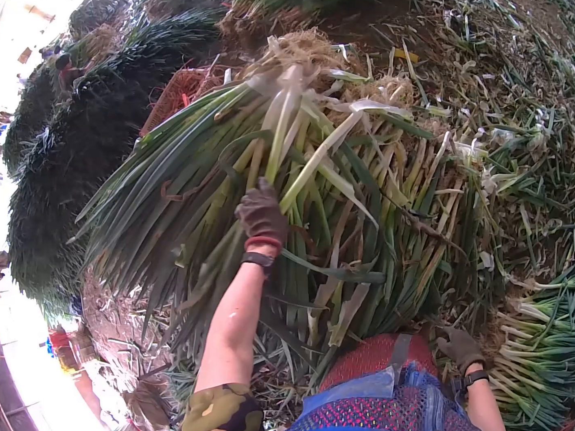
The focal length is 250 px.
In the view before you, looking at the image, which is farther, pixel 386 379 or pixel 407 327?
pixel 407 327

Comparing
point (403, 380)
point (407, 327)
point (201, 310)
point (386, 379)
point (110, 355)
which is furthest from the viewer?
point (110, 355)

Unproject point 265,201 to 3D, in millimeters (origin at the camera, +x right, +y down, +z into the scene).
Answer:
(-45, -29, 505)

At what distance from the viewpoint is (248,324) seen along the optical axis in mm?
356

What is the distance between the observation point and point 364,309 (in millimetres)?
617

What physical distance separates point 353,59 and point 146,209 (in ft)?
2.870

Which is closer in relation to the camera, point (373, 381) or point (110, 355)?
point (373, 381)

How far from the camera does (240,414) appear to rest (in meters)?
0.179

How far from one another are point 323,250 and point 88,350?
108.60 inches

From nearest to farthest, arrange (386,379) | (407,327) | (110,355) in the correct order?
(386,379)
(407,327)
(110,355)

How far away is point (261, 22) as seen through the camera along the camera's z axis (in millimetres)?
1361

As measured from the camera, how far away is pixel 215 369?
263mm

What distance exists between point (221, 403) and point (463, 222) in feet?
2.908

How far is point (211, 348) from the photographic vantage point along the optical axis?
295 millimetres

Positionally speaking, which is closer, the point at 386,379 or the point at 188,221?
the point at 386,379

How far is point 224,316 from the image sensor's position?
0.344 m

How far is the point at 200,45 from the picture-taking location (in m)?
1.618

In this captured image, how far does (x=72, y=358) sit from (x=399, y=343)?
108.94 inches

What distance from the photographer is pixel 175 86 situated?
138.5cm

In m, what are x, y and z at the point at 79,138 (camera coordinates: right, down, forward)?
(-1.545, -0.618, 1.334)

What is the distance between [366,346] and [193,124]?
747 mm

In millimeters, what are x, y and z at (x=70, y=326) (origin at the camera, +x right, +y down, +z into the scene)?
(-2726, 1341, 2018)

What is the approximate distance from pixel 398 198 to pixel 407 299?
30.5 centimetres
